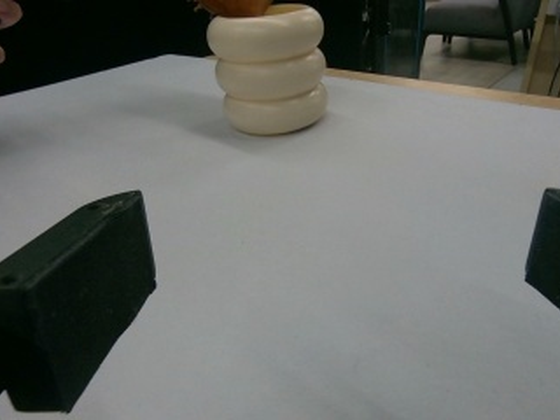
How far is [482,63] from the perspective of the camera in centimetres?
302.1

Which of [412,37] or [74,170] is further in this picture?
[412,37]

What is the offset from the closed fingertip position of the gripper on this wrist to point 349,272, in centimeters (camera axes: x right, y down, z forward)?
(1.8, 2.6, 8.6)

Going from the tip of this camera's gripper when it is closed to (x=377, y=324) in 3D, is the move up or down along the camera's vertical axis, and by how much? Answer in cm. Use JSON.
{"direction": "down", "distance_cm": 4.5}

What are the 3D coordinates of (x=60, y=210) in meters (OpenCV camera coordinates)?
(-0.156, 0.001, 0.285)

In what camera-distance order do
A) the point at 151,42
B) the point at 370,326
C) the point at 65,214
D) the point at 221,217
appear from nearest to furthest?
1. the point at 370,326
2. the point at 221,217
3. the point at 65,214
4. the point at 151,42

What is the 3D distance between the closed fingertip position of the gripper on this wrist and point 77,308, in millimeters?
69

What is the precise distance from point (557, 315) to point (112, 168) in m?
0.327

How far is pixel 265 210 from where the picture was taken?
0.256 metres

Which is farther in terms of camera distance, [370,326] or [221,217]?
[221,217]

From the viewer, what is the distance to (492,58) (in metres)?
3.121

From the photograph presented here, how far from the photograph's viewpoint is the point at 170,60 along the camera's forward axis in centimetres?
68.0

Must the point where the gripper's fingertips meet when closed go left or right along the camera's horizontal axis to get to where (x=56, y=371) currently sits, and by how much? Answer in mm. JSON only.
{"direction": "left", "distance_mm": 54}

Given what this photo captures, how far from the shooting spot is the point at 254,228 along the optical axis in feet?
0.786

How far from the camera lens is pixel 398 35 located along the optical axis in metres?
1.685

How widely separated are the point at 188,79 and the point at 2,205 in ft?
1.079

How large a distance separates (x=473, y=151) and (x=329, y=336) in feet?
0.676

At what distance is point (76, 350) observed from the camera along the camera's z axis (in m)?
0.068

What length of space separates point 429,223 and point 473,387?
0.105 metres

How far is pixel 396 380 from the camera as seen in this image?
144 mm

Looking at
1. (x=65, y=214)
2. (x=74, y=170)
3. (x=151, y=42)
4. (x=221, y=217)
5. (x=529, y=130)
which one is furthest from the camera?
(x=151, y=42)

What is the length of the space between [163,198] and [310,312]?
155 mm

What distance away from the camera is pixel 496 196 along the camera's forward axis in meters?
0.235

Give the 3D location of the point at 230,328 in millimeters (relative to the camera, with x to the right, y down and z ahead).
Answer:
(-22, 54, 177)

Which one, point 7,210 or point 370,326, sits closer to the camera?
point 370,326

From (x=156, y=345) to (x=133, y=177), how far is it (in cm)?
17.8

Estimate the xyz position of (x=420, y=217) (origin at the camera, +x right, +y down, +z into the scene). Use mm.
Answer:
(87, 5, 227)
